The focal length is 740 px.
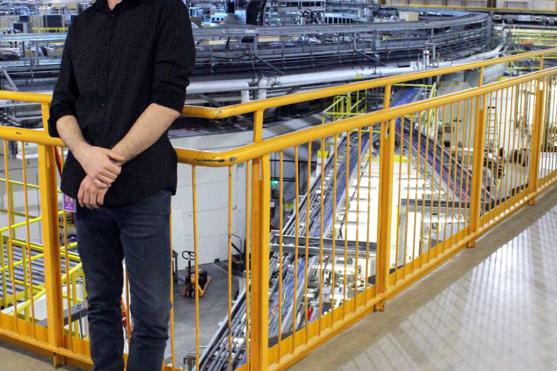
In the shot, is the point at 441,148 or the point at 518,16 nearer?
the point at 441,148

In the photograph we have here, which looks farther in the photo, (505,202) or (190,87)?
(190,87)

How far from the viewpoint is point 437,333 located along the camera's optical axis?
3952 mm

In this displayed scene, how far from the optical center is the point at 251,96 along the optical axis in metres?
16.8

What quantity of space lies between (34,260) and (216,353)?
2.75m

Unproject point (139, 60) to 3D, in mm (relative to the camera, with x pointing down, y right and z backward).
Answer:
(-443, -493, -2591)

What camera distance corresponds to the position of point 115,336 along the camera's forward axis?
293cm

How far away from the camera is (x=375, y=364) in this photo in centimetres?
360

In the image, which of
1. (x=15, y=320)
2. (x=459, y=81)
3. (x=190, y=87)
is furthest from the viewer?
(x=459, y=81)

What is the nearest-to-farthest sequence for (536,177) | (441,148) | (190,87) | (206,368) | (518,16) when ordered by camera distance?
(441,148) < (536,177) < (206,368) < (190,87) < (518,16)

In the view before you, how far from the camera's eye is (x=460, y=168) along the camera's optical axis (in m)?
5.38

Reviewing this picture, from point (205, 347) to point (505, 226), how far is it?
6942 mm

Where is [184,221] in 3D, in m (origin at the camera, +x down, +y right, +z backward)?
(0.80, -2.10, -16.45)

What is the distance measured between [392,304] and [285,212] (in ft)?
36.3

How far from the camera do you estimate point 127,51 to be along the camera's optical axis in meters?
2.60

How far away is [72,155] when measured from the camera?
275cm

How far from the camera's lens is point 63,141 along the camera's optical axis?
115 inches

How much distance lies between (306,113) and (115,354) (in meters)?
16.7

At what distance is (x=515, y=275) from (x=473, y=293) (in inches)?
18.1

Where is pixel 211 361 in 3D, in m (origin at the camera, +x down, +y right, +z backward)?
(2.20, -0.84, -9.21)

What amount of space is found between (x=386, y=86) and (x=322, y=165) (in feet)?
2.80

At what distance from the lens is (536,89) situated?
605cm

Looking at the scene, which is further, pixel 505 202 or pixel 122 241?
pixel 505 202
